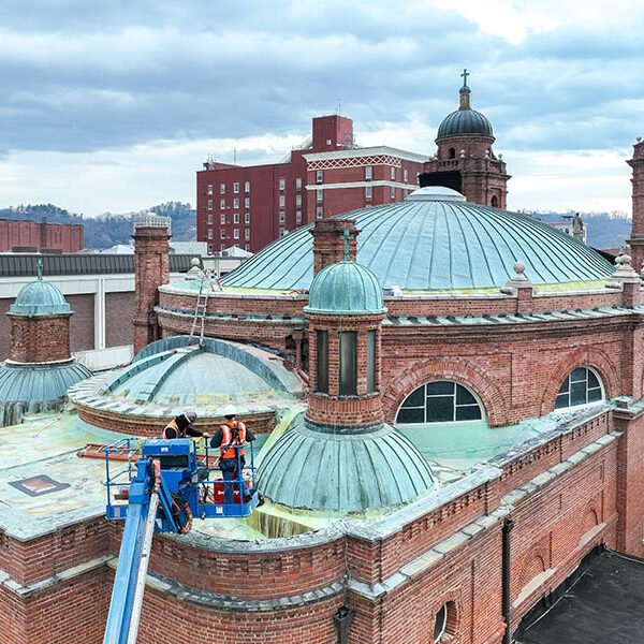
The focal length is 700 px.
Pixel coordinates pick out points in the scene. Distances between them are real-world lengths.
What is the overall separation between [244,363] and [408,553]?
28.4ft

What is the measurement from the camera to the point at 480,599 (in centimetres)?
1512

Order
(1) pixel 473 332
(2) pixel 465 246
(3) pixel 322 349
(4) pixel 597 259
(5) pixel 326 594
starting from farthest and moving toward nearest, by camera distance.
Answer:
(4) pixel 597 259 → (2) pixel 465 246 → (1) pixel 473 332 → (3) pixel 322 349 → (5) pixel 326 594

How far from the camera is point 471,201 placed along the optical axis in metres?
40.8

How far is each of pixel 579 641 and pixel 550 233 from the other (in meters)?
15.9

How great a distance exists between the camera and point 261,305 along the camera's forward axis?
69.8 feet

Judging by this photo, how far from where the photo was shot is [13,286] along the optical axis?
4253 cm

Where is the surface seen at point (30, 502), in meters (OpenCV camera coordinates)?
(-6.12, 3.80, 14.74)

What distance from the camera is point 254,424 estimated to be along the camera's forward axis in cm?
1789

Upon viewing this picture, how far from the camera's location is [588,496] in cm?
2094

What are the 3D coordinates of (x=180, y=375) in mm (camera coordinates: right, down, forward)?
(-3799, 1430, 18906)

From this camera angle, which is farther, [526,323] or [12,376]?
[12,376]

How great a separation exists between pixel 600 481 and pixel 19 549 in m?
16.8

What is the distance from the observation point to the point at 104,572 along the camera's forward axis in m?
13.5

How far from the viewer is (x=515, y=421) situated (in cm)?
2034

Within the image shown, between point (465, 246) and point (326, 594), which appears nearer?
point (326, 594)

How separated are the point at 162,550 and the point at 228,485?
166 centimetres

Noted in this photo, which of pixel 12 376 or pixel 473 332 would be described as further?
pixel 12 376

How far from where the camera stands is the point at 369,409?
1481 cm

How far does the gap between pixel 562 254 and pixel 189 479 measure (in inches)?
738

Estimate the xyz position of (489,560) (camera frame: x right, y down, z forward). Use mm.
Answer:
(3662, 5206, 15312)

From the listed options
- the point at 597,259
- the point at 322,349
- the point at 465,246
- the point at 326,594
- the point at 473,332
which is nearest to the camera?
the point at 326,594

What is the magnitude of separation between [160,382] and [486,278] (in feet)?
34.8
